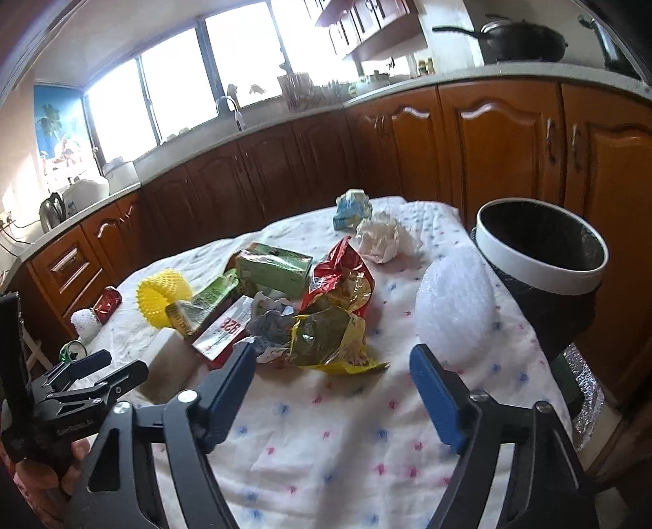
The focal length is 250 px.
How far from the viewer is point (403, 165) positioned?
1070 mm

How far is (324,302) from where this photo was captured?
0.219 meters

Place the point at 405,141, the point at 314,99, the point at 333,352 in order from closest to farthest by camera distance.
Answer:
1. the point at 333,352
2. the point at 405,141
3. the point at 314,99

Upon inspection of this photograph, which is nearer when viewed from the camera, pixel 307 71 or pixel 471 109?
pixel 471 109

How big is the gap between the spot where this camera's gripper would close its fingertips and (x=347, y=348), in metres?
0.045

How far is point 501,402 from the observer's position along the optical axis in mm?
130

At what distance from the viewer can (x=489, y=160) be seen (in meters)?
0.576

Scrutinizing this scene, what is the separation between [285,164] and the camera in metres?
1.447

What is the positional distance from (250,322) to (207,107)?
90.16 inches

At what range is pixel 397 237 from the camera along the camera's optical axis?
10.80 inches

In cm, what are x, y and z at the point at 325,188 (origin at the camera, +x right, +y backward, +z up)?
(-3.5, -159.3, 60.5)

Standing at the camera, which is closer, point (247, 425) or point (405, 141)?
point (247, 425)

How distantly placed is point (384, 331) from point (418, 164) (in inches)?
37.84

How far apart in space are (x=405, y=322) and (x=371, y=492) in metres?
0.149

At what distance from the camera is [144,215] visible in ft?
3.970

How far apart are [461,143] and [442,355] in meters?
0.777

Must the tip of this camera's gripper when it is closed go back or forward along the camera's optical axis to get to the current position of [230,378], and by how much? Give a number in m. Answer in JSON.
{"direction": "back", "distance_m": 0.044}

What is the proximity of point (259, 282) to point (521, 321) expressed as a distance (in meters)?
0.285

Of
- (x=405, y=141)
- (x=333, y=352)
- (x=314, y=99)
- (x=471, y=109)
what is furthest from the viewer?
(x=314, y=99)

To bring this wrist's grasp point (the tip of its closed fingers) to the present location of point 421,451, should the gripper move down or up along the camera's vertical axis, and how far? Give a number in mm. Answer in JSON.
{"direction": "down", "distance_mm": 74}

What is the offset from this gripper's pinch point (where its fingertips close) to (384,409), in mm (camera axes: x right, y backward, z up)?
(36, -27, -55)

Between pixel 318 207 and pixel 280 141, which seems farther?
pixel 318 207

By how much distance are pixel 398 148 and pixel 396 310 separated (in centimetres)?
105.6

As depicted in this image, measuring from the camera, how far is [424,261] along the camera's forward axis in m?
0.286

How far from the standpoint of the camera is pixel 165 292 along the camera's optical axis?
0.281 metres

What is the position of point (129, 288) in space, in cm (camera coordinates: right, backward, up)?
(-52.7, -50.1, -2.4)

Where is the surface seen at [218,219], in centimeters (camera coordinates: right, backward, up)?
(-73.5, -149.2, 38.7)
